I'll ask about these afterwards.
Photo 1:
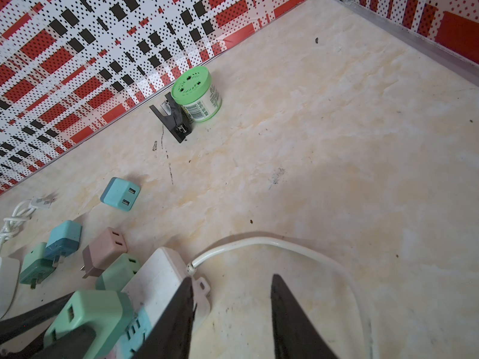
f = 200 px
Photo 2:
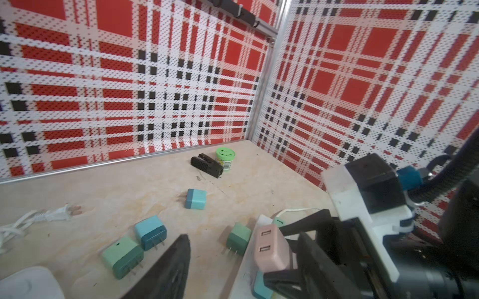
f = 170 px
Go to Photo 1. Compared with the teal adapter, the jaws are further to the right in the image.
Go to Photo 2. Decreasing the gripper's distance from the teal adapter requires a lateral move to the left.
